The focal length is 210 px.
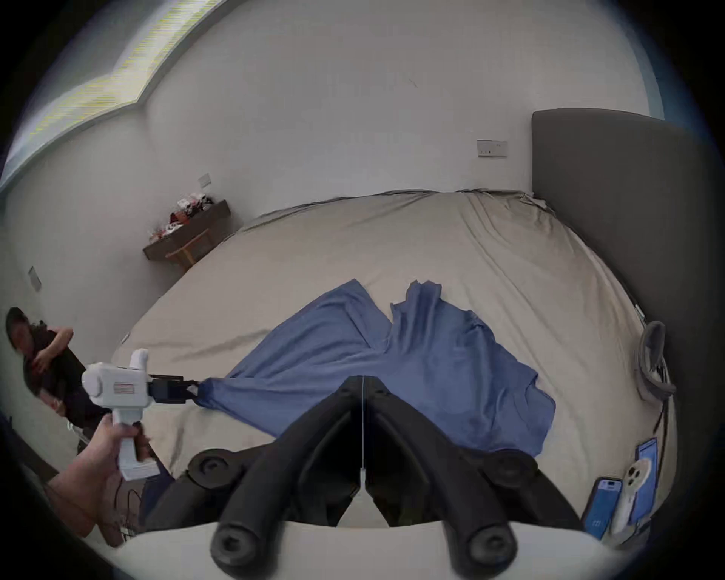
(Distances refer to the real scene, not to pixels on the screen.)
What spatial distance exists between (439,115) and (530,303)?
107.4 centimetres

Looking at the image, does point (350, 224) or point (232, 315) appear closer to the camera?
point (232, 315)

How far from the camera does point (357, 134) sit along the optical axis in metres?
1.03

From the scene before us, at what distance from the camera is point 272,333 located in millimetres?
481

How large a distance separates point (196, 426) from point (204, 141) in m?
1.99

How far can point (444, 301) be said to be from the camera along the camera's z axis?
0.45m

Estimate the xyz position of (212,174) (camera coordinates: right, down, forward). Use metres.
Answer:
(-1.292, -0.999, 1.369)

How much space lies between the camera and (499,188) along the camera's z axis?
1013 millimetres

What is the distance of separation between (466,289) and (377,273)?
0.24 metres

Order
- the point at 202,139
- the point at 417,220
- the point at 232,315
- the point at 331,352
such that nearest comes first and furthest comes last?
the point at 331,352, the point at 232,315, the point at 417,220, the point at 202,139

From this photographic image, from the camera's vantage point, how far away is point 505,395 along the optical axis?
266mm

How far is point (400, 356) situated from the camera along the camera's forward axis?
0.38 metres

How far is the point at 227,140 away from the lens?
115.4 cm

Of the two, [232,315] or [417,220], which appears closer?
[232,315]

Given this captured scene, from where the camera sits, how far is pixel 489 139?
2.801ft

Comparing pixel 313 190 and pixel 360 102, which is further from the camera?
pixel 313 190

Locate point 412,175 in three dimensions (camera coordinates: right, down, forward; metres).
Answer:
(0.294, -0.680, 1.126)

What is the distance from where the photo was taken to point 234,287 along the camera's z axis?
71.1cm

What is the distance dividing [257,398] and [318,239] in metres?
0.67

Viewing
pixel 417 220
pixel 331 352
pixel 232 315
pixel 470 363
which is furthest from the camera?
pixel 417 220

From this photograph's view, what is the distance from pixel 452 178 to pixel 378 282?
94.7 centimetres

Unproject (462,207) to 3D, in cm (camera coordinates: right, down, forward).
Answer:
(46.6, -38.9, 88.2)

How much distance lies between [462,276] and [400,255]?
0.674ft
